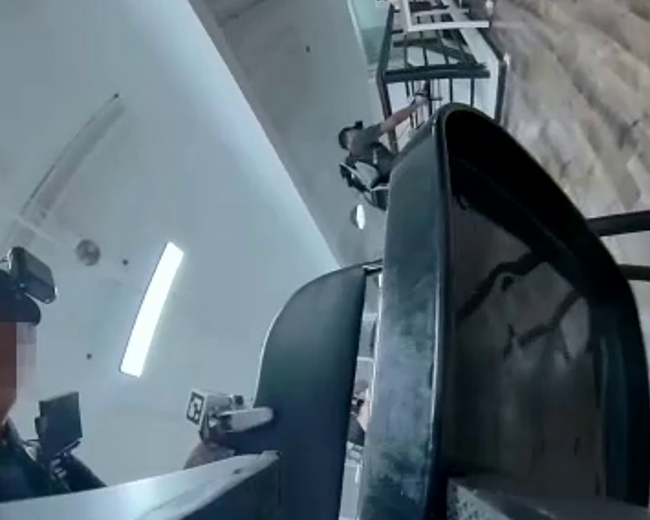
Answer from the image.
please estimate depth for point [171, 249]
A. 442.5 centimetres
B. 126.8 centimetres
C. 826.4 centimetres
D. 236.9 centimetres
D. 236.9 centimetres
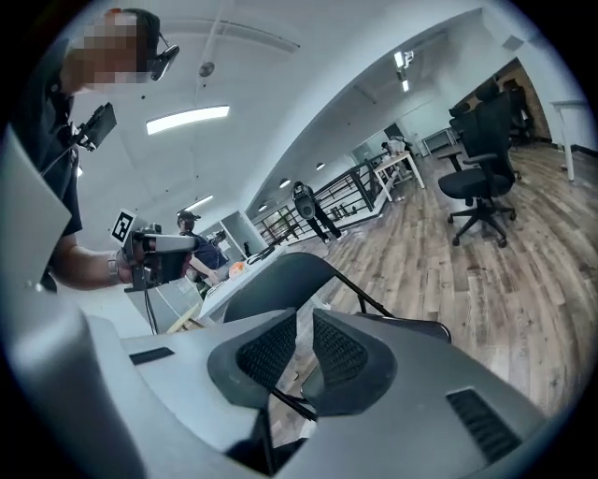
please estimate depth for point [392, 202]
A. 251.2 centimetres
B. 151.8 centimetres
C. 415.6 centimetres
A. 251.2 centimetres
